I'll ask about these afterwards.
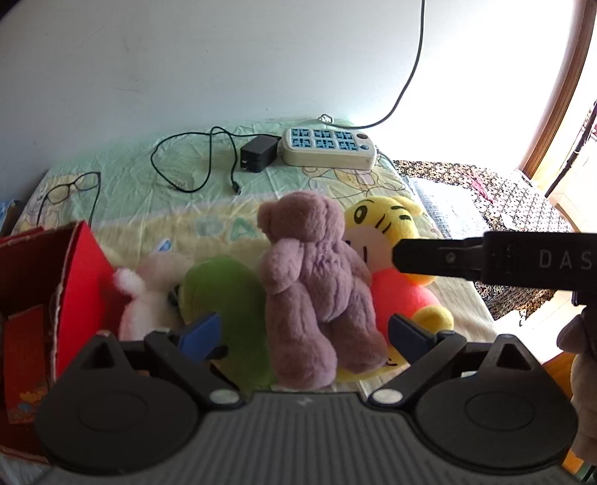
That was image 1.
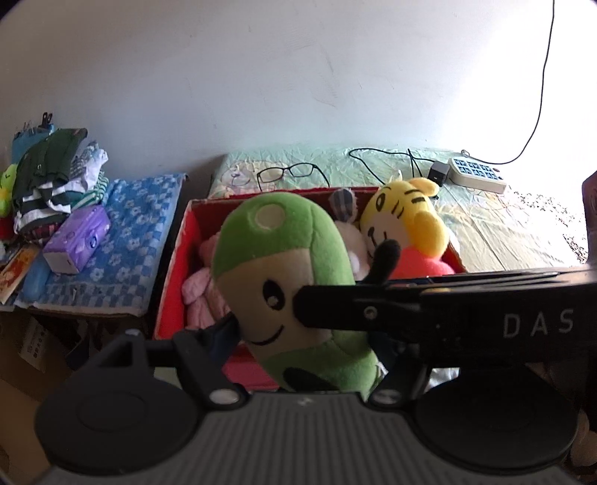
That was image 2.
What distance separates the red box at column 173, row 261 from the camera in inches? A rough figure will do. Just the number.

10

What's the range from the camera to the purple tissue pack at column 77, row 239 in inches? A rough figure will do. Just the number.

15

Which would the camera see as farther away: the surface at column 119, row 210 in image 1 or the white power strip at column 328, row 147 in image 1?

white power strip at column 328, row 147 in image 1

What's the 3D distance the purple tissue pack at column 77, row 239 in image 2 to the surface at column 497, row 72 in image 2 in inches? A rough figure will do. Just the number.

44

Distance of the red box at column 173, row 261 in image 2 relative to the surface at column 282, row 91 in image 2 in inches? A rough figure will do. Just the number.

21

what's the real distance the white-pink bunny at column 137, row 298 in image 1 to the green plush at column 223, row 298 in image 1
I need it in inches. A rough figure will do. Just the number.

3

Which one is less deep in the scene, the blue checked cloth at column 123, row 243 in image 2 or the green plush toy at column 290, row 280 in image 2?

green plush toy

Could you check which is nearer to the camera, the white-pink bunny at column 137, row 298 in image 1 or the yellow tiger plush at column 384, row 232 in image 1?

white-pink bunny

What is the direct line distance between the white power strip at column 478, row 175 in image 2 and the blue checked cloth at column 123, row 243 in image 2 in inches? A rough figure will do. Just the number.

32

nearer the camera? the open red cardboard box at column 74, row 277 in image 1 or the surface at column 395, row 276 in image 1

open red cardboard box at column 74, row 277 in image 1

